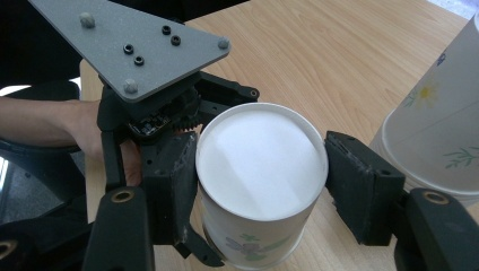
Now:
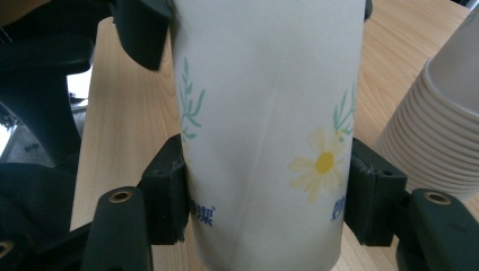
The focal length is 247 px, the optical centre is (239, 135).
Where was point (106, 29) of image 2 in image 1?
[88, 70]
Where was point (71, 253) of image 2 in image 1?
on the gripper
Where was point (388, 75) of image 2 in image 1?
[362, 92]
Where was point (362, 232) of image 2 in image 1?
on the gripper
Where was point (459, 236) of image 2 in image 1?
on the gripper
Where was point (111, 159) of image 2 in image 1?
hidden
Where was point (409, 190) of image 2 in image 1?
hidden
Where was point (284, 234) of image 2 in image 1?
out of view
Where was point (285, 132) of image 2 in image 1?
out of view
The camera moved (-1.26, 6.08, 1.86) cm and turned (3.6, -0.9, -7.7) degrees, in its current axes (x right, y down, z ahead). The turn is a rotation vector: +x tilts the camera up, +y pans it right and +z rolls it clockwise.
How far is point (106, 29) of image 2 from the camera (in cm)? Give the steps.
Match in image 1: (88, 70)
Lens distortion: small
With the camera's turn undone = (88, 70) rotated by (-3.6, 0.9, 7.7) degrees = (104, 68)
Disparity in y = 68 - 29 = 39 px
Pixels from centre = 68 - 135 = -67 px
Depth = (focal length · move down - pixels from centre · move ahead) / disparity = (247 · 6.08 - (-67) · 1.86) / 39 = (1501.76 - (-124.62)) / 39 = 1626.38 / 39 = 41.7 cm
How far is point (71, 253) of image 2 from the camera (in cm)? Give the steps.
Match in image 1: it moves with the camera, so can't triangulate
Estimated depth ≈ 6.1 cm
